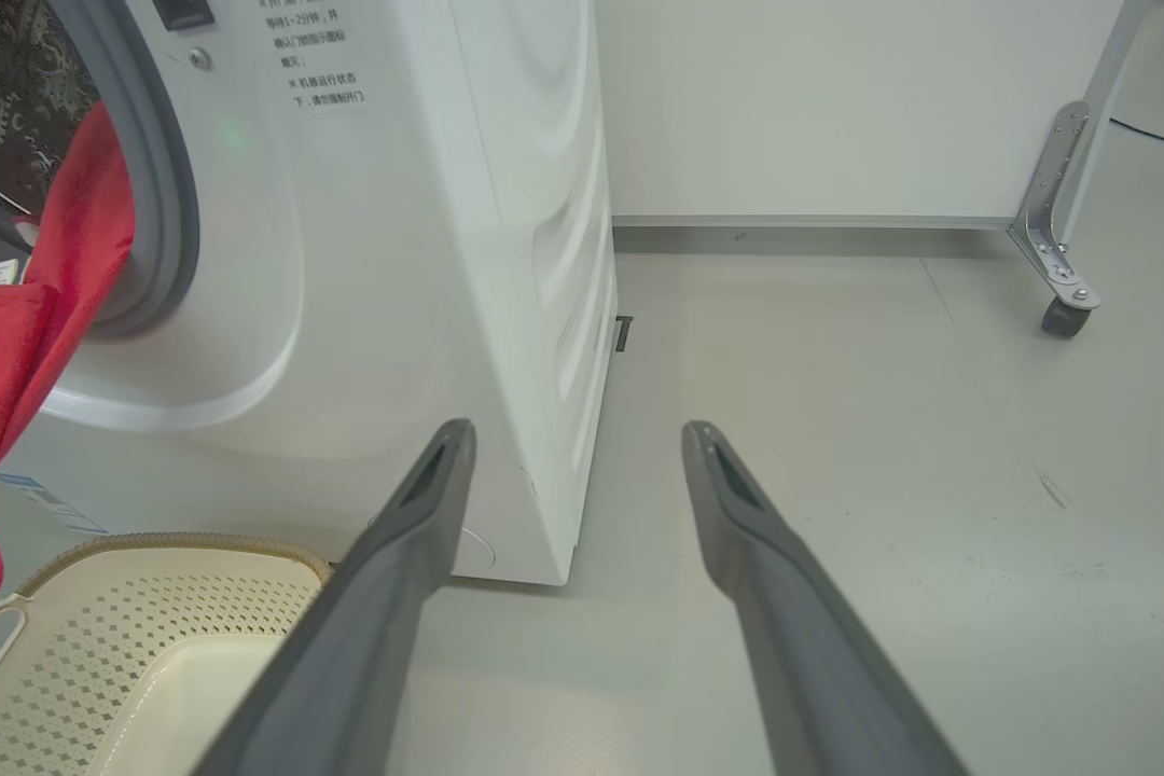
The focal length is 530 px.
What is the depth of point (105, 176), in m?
0.293
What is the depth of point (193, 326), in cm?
31.9
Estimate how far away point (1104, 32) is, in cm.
53.7
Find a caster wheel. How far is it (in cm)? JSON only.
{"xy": [1062, 321], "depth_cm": 61.3}
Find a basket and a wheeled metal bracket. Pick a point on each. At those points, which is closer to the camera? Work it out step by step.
Basket: at (162, 612), depth ≈ 45.3 cm
Wheeled metal bracket: at (1067, 141), depth ≈ 61.5 cm
Depths: 45.3 < 61.5
Closer: basket
